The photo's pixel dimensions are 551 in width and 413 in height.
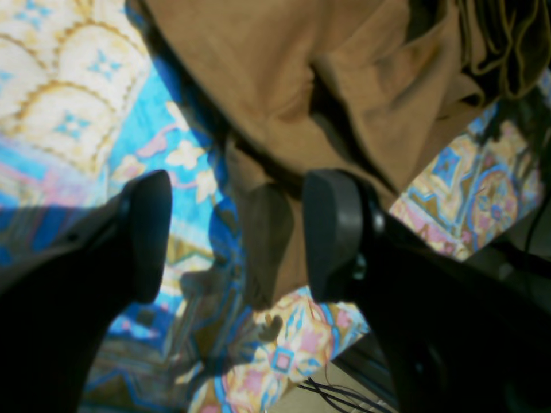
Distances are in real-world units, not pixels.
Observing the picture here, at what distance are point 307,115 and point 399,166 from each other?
56 mm

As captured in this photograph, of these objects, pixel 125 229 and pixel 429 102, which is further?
pixel 429 102

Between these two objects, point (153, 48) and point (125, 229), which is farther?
point (153, 48)

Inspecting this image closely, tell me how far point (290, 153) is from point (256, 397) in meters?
0.140

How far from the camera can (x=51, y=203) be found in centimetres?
11.7

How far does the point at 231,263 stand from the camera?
0.161m

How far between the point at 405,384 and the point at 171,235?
0.107m

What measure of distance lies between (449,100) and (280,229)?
145 millimetres

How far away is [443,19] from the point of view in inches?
7.27

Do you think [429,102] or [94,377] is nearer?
[94,377]

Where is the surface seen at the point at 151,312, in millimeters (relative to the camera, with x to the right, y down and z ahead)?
(-58, 50, 141)

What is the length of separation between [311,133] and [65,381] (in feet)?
0.445

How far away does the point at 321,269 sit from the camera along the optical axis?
0.091 metres

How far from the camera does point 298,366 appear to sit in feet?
0.637

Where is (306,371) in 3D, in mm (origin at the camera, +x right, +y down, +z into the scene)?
(19, 104, 198)

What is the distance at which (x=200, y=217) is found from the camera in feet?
0.490

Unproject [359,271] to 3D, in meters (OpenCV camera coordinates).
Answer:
(0.022, 0.018, 0.086)

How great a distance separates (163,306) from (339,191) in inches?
4.15

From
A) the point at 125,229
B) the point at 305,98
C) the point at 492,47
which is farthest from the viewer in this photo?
the point at 492,47

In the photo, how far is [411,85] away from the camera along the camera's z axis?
0.183 m

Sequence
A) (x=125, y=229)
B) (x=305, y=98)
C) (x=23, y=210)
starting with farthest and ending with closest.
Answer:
(x=305, y=98) > (x=23, y=210) > (x=125, y=229)

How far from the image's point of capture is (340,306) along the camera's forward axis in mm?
211

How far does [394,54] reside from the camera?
0.181 metres
